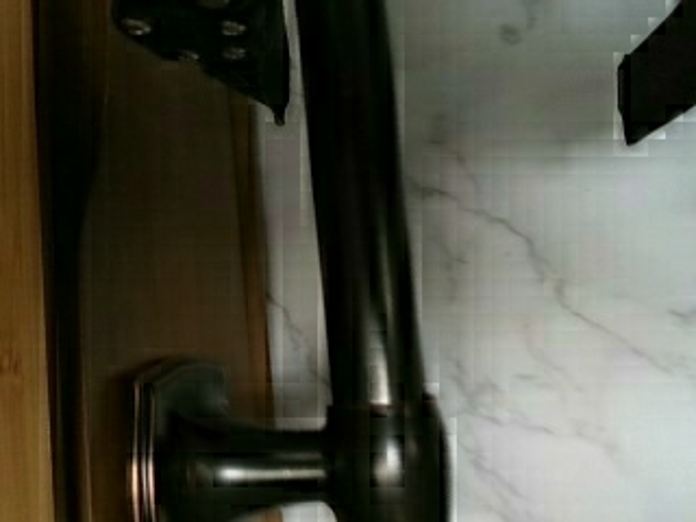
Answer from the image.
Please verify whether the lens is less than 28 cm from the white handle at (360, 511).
I'd need a view that shows the white handle, and this one doesn't.
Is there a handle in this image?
Yes
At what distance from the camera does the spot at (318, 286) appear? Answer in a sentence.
I'd estimate 23.2 cm.
